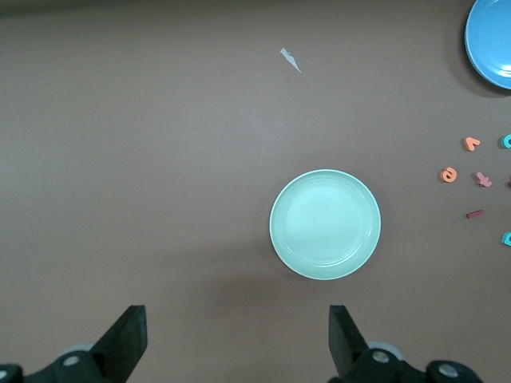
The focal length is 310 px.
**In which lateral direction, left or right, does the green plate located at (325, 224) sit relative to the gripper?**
right

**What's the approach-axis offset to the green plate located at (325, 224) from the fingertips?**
401 millimetres

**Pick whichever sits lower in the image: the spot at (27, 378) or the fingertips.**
the spot at (27, 378)

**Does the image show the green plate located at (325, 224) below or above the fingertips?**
above

